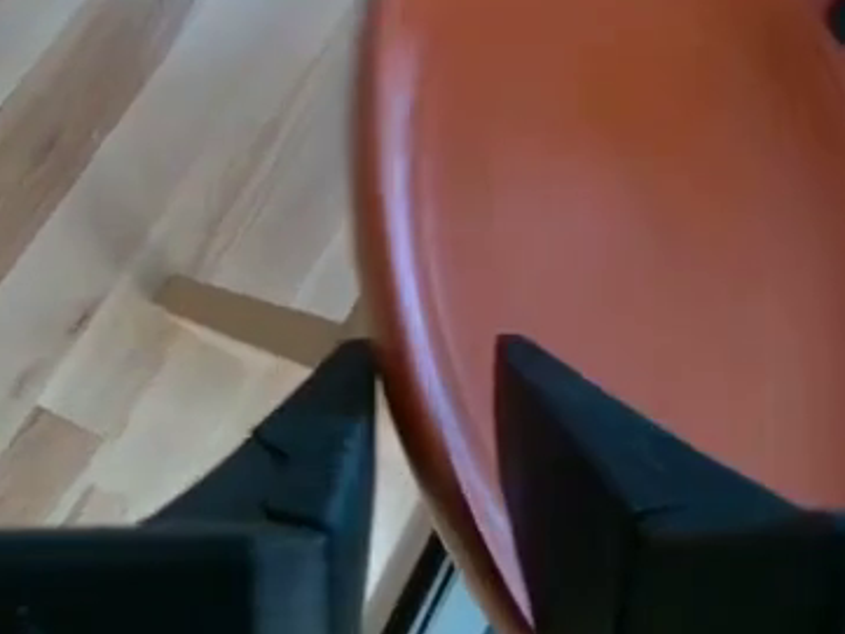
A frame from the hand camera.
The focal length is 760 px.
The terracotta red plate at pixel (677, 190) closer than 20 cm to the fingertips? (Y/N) Y
